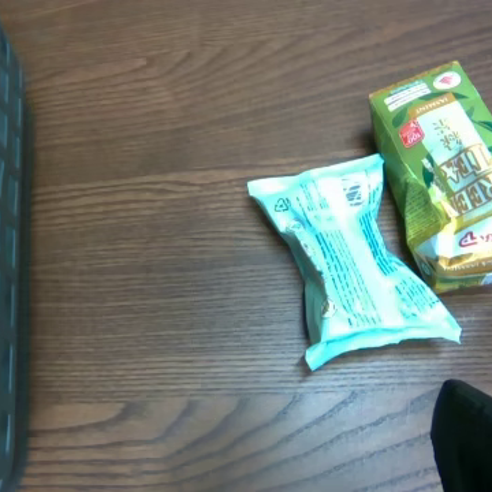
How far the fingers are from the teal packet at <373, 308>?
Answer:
around 17.3 cm
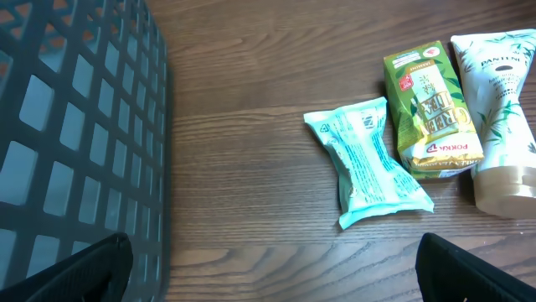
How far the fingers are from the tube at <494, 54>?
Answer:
around 31.6 cm
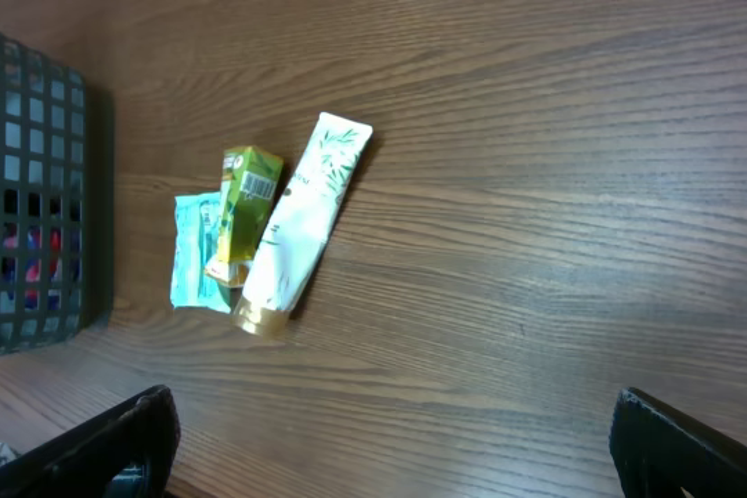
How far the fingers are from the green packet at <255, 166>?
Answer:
around 36.6 cm
